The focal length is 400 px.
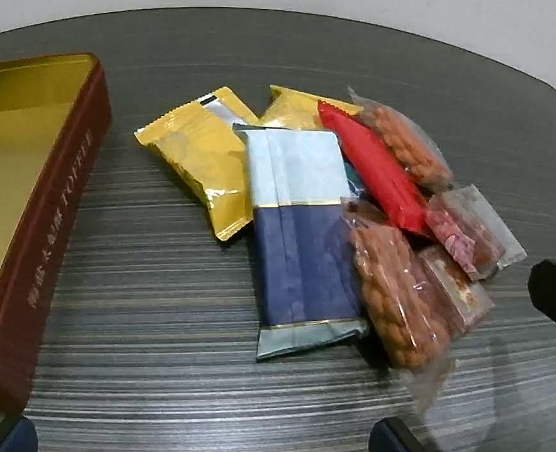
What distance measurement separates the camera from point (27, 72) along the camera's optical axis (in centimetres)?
24.2

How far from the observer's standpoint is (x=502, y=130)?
1.243ft

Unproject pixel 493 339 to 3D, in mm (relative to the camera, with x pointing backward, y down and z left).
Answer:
(-216, 62, -140)

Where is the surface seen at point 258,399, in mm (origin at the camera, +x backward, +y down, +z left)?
(-172, 81, 7)

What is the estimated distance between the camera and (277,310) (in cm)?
18.5

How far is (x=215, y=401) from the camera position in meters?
0.168

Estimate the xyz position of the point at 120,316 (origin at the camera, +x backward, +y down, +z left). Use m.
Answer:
(-0.184, 0.045, 0.079)

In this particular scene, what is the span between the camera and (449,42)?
50.8 centimetres

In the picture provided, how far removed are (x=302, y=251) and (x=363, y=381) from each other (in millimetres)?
73

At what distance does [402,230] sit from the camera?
212 mm

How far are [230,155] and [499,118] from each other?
1.123 ft

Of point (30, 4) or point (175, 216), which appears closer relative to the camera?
point (175, 216)

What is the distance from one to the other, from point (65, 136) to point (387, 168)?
189 mm

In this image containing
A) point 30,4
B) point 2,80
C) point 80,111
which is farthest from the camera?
point 30,4

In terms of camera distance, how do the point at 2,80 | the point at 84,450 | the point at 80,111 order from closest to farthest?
the point at 84,450
the point at 80,111
the point at 2,80

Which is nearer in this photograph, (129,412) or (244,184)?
(129,412)

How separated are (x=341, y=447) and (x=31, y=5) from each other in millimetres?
540

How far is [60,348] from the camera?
167mm

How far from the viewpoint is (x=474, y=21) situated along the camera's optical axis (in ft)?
1.563

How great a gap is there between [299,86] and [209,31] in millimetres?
132

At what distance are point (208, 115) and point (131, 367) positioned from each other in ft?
0.543

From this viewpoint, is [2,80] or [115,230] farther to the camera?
[2,80]

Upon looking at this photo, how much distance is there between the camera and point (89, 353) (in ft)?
0.553
